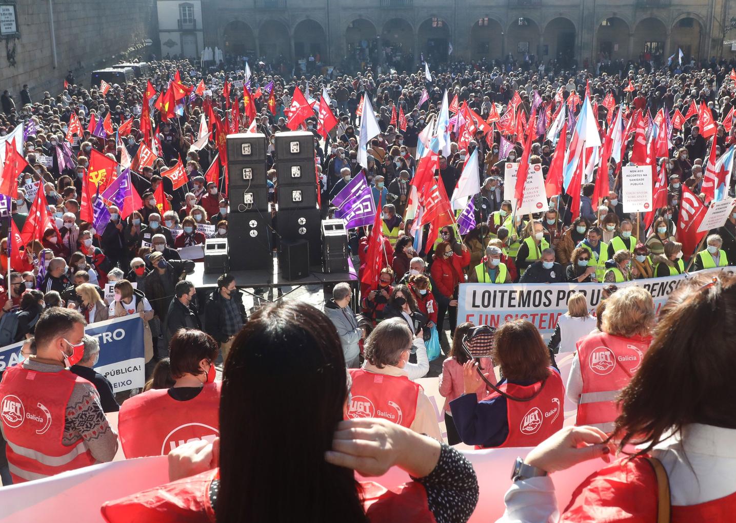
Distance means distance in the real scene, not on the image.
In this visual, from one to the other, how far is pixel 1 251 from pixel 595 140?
8.72 m

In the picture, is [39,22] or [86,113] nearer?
[86,113]

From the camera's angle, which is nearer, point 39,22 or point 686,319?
point 686,319

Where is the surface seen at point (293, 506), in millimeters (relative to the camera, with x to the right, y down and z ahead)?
(-146, 482, 1636)

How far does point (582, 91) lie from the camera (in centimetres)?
2789

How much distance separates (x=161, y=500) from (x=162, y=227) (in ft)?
33.5

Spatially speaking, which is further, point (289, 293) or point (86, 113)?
point (86, 113)

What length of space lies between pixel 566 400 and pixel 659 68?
147ft

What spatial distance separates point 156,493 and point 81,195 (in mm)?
10778

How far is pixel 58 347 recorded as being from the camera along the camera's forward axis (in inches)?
163

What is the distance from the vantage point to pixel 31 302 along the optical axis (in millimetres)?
8123

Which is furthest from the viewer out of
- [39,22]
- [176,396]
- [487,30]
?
[487,30]

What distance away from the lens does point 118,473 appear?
305 cm

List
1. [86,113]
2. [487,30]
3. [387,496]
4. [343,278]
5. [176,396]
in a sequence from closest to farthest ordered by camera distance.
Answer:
[387,496]
[176,396]
[343,278]
[86,113]
[487,30]

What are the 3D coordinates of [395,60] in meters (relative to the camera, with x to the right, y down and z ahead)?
(1.71, -12.67, 50.79)

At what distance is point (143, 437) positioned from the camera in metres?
3.86

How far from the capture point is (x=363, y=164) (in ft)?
50.2

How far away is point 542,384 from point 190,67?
131 ft

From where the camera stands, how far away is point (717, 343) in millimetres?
1857

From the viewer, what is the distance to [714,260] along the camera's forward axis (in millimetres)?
9511

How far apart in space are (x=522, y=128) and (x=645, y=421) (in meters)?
16.4

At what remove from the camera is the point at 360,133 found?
619 inches

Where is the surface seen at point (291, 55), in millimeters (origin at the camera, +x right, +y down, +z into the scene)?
(-5212, -14031, 54962)
